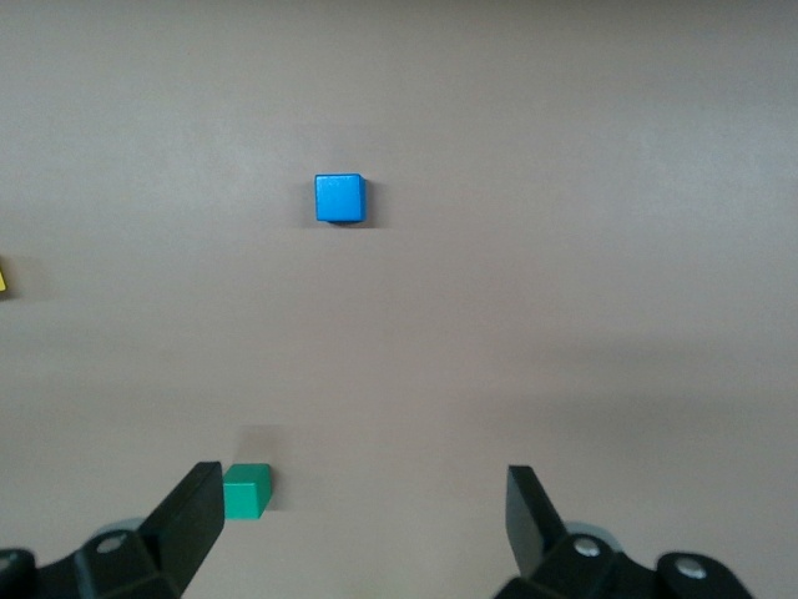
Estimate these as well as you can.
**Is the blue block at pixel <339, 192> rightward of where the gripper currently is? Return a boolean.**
false

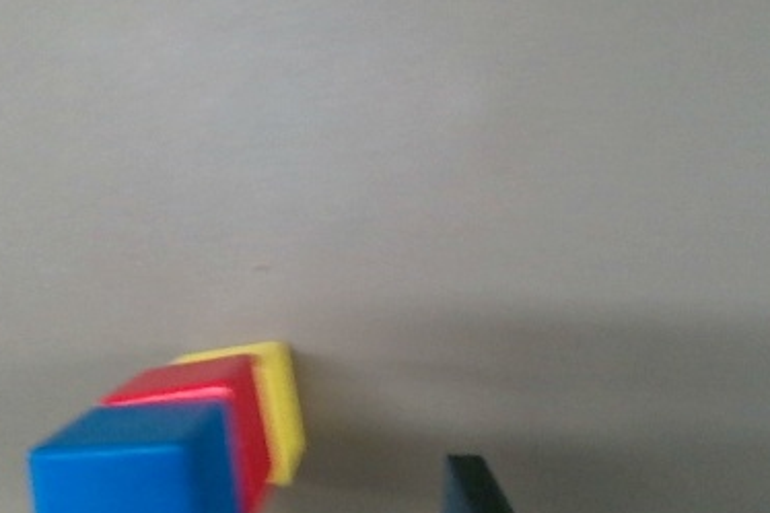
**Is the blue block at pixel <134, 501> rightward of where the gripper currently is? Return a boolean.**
false

